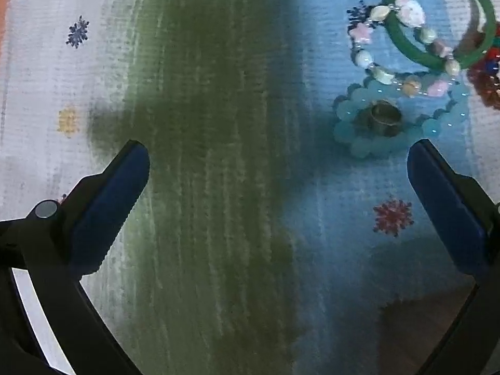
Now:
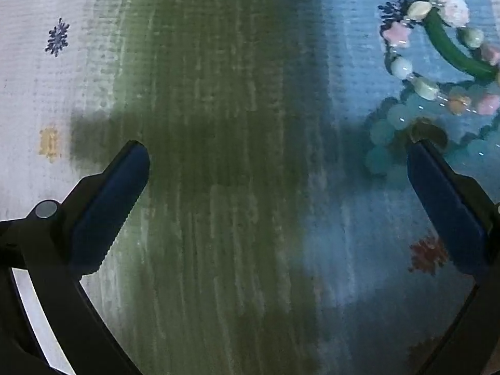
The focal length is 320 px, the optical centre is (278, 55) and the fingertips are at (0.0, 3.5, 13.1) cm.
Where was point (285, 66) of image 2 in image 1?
[269, 57]
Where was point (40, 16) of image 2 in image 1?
[60, 14]
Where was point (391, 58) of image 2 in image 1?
[355, 52]
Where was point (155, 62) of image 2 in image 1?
[163, 53]
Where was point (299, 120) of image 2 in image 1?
[279, 99]
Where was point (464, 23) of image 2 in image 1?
[419, 24]
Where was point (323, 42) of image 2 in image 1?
[299, 39]
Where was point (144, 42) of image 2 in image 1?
[154, 37]
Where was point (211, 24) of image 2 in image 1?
[209, 24]
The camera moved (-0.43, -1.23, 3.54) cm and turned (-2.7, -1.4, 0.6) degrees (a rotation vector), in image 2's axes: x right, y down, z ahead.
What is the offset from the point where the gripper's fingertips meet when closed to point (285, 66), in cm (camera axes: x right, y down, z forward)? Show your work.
Match in image 1: (269, 57)
Lens distortion: small
Corrected for the turn = (269, 57) rotated by (2.7, 1.4, -0.6) degrees = (277, 42)
Parallax in y = 42 - 66 = -24 px
Pixels from centre = 42 - 55 = -13 px
Depth = (focal length * move down - pixels from centre * move ahead) / parallax = (320 * (-1.23) - (-13) * 3.54) / (-24) = (-393.6 - (-46.02)) / (-24) = -347.58 / (-24) = 14.5 cm
Right of the camera = (x - centre x) * depth / focal length = (285 - 278) * 14.5 / 320 = 0.3 cm
Down from the camera = (y - centre y) * depth / focal length = (66 - 55) * 14.5 / 320 = 0.5 cm
Offset = (right, down, depth) - fingertips = (0.3, 0.5, 14.5) - (0.0, 3.5, 13.1) = (0.3, -3.0, 1.4) cm
If I closed now, would that point be between the fingertips? no
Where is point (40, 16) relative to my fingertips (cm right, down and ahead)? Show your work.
Match in image 1: (60, 14)
Lens distortion: too large to triangulate
Depth by eye ~ 15.7 cm
Right of the camera ~ -14.8 cm
Down from the camera ~ -2.4 cm
Offset = (right, down, depth) - fingertips = (-14.8, -2.4, 15.7) - (0.0, 3.5, 13.1) = (-14.8, -5.9, 2.6) cm
If I closed now, would that point be between the fingertips? no
